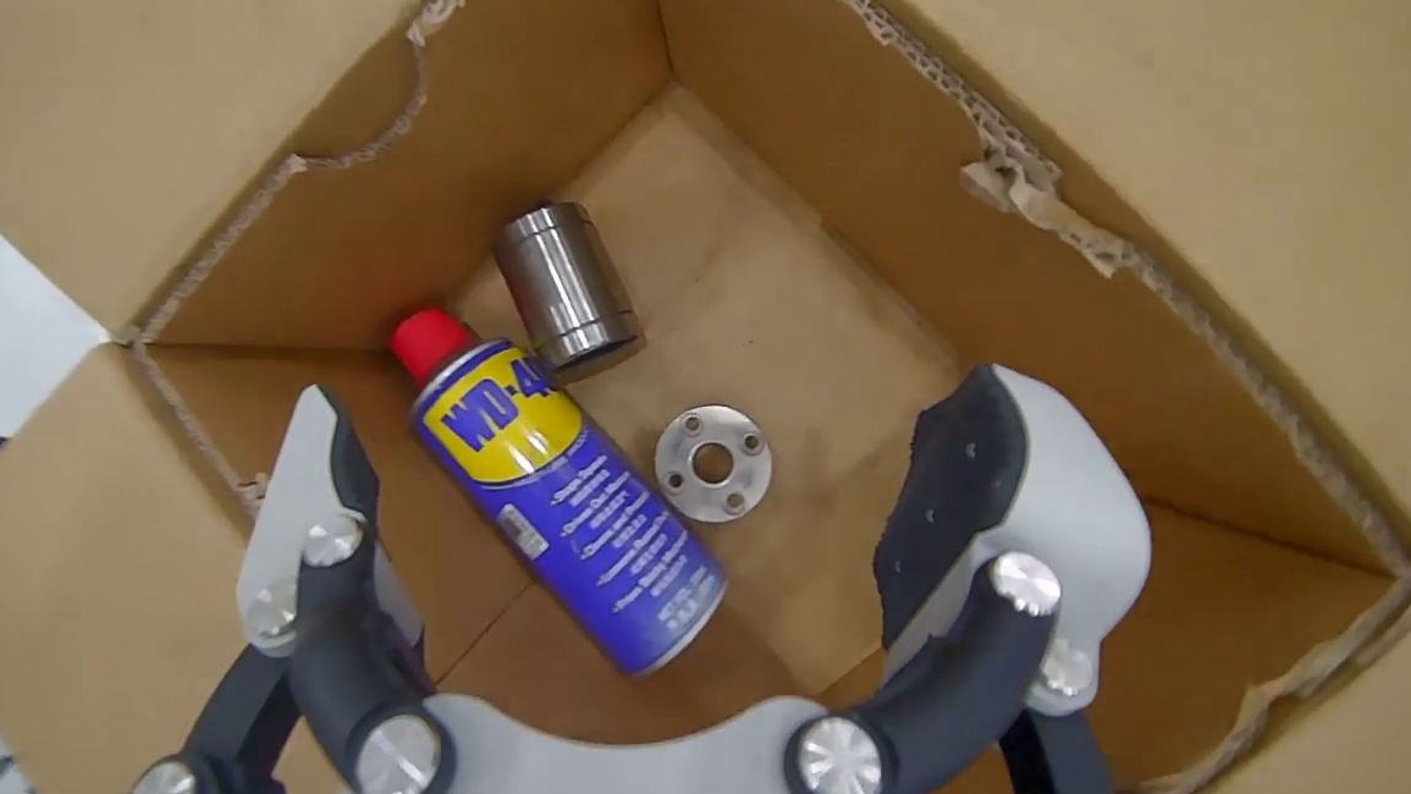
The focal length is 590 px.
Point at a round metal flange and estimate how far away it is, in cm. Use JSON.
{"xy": [700, 437], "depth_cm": 27.9}
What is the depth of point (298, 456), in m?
0.096
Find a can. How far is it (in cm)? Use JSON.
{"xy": [593, 528], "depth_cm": 24.6}
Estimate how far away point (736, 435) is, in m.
0.277
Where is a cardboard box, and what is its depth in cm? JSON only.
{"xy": [907, 61], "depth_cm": 14.2}
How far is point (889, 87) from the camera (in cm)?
15.5
